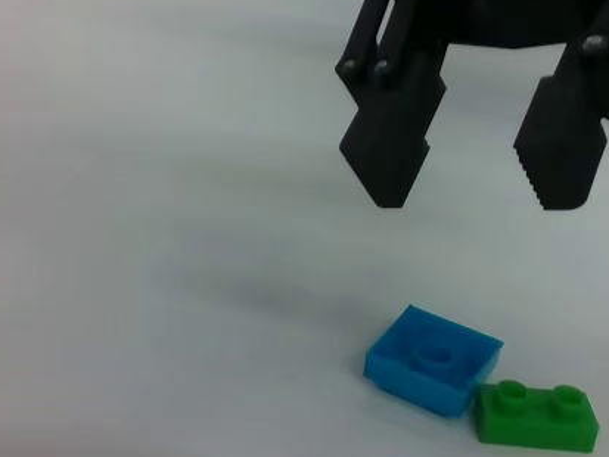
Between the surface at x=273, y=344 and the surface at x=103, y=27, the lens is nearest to the surface at x=273, y=344.
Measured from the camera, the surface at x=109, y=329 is 28.5 cm away.
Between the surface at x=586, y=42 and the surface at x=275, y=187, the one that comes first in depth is the surface at x=586, y=42.
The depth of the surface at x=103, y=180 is 37.2 cm.
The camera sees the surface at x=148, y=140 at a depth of 41.1 cm.
